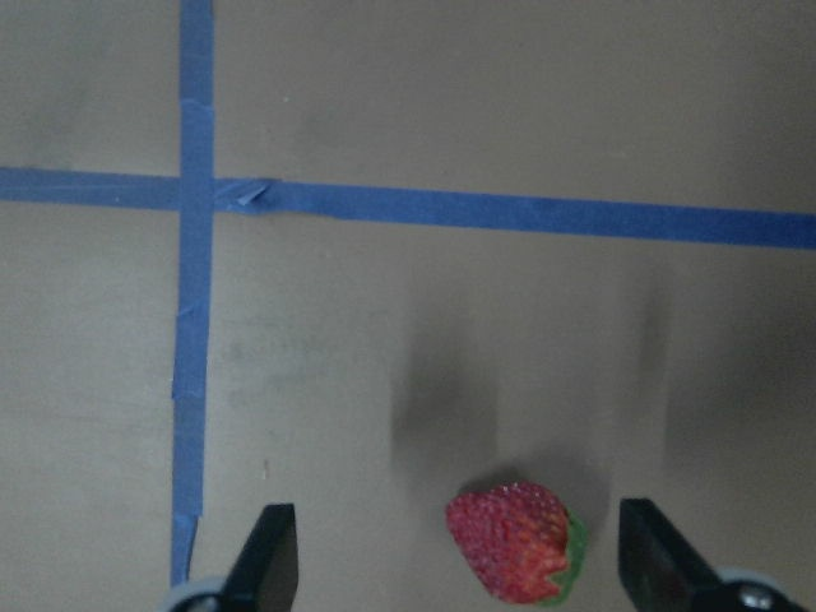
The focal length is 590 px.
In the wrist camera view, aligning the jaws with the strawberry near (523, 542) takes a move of 2 centimetres right and 0 centimetres down.
